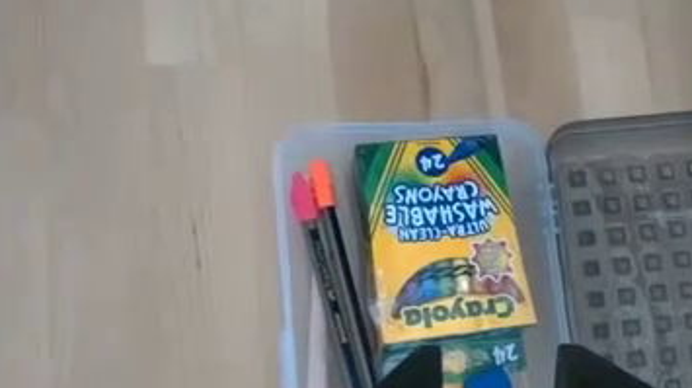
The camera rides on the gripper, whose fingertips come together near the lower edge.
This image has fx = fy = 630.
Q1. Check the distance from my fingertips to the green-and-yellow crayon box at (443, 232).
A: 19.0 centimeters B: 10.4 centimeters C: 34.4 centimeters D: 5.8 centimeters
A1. A: 19.0 centimeters

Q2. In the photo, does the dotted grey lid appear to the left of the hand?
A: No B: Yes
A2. A: No

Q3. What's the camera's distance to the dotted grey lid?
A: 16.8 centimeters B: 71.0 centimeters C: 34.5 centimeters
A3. C: 34.5 centimeters

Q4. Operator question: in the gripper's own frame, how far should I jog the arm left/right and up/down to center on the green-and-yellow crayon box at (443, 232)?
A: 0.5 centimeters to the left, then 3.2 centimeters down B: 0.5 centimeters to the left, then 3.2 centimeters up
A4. A: 0.5 centimeters to the left, then 3.2 centimeters down

